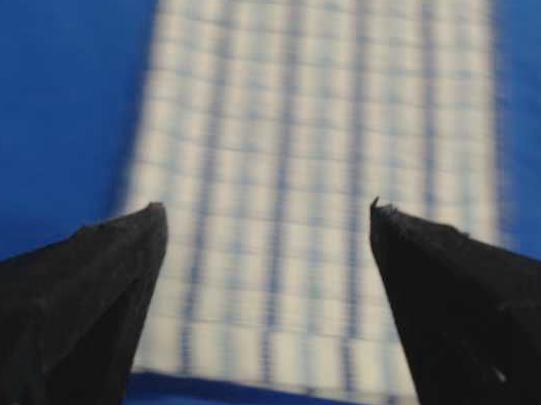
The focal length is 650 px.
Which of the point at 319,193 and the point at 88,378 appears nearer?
the point at 88,378

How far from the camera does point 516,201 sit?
0.247 m

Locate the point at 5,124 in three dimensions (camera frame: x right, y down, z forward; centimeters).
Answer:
(-10.1, -3.0, 24.5)

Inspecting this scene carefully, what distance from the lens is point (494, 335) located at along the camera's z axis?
0.091 meters

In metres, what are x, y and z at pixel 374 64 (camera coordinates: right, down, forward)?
(0.042, -0.056, 0.263)

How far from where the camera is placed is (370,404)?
220 millimetres

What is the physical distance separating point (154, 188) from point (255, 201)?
0.122 ft

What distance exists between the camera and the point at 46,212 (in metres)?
0.235

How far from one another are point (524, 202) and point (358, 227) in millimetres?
64

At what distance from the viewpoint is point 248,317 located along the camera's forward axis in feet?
0.744

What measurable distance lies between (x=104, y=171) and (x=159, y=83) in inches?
1.64

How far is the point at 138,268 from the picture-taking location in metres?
0.136

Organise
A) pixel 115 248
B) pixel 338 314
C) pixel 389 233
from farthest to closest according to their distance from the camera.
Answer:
1. pixel 338 314
2. pixel 389 233
3. pixel 115 248

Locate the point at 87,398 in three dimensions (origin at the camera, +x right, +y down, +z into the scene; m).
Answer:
(-0.034, 0.037, 0.122)

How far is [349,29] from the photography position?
268mm

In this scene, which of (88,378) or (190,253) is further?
(190,253)

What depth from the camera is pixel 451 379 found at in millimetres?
121

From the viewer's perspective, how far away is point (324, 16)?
269 millimetres

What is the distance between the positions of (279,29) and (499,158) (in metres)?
0.100

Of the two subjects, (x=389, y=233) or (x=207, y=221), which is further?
(x=207, y=221)

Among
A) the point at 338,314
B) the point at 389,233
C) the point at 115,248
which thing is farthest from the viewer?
the point at 338,314

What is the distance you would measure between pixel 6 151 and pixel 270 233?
10.4 centimetres

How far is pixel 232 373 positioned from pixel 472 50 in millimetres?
160
